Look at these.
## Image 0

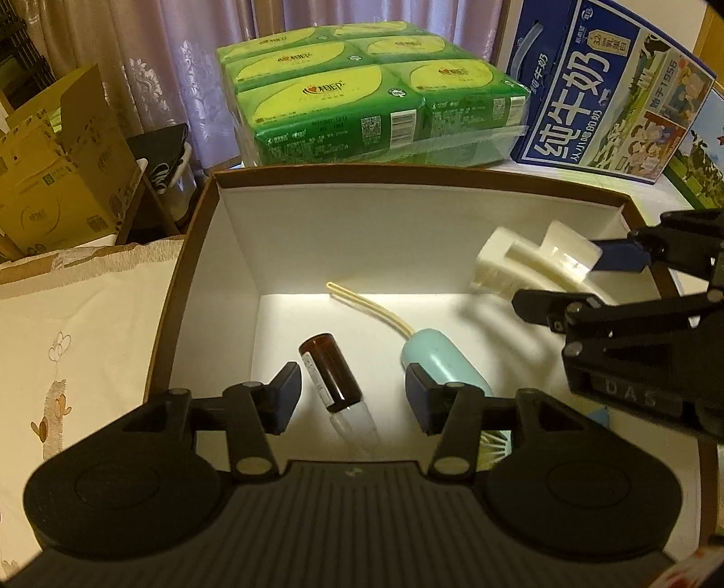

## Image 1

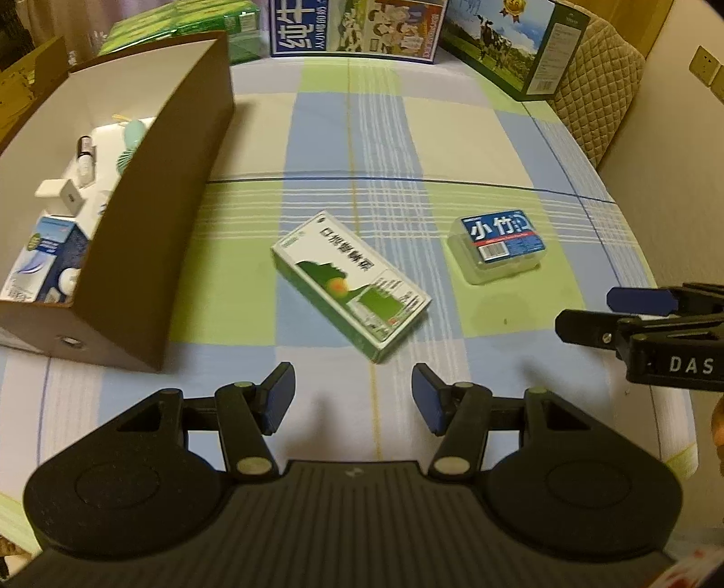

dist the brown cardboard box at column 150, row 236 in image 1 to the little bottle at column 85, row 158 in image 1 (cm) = 25
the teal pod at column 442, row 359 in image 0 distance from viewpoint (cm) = 19
